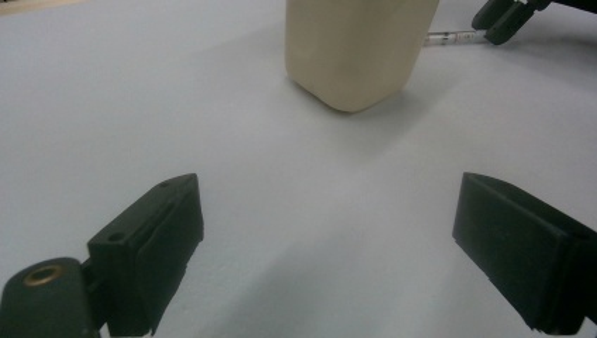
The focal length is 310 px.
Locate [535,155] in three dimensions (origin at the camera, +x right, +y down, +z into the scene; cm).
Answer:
(16.6, -1.0, 21.3)

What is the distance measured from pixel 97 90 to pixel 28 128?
0.050 meters

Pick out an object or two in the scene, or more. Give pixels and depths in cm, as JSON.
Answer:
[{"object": "pen", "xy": [452, 34], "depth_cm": 32.1}, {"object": "cup", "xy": [355, 48], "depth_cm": 18.0}]

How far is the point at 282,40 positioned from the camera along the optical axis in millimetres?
297

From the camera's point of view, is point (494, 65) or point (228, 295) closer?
point (228, 295)

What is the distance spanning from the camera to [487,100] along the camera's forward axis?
25.4 cm

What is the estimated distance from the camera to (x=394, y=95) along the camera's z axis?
24.9cm

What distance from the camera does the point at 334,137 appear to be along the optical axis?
0.210m

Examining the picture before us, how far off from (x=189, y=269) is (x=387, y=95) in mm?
182

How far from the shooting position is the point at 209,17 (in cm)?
31.9

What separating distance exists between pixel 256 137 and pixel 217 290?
0.333 feet

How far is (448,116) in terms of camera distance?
23.5cm

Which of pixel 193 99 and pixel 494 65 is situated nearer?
pixel 193 99

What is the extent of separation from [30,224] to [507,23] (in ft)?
1.346

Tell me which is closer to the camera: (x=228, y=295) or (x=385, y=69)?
(x=228, y=295)

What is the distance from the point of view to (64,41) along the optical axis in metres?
0.266

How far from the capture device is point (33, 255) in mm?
142

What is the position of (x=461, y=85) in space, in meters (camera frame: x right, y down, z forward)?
(0.143, -0.074, 0.267)
